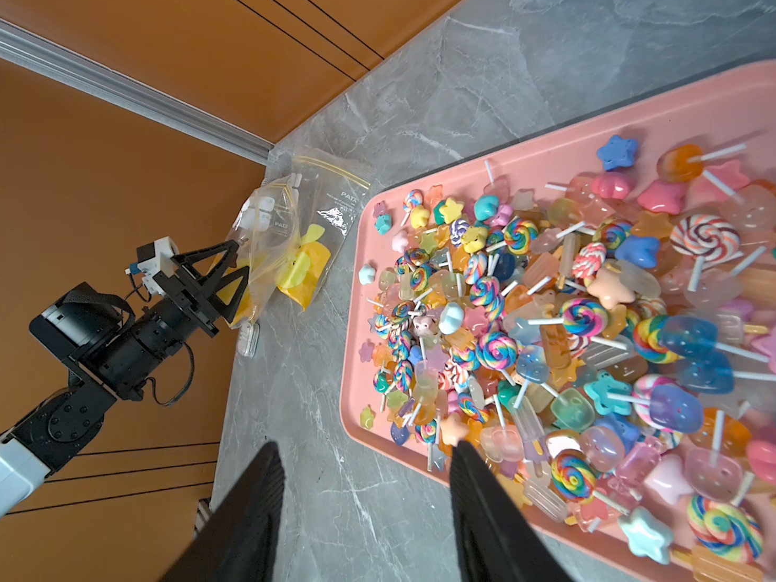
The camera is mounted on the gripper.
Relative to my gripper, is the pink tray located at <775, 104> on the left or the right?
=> right
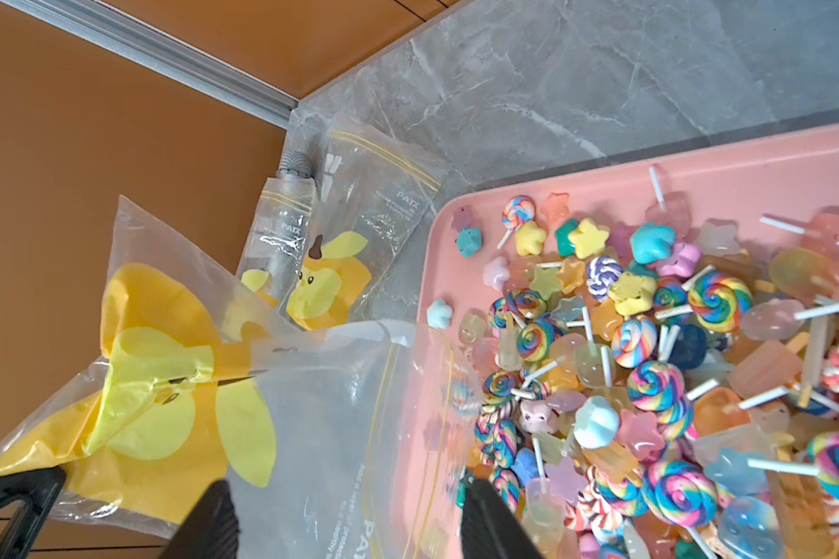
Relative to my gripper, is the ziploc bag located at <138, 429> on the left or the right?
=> left
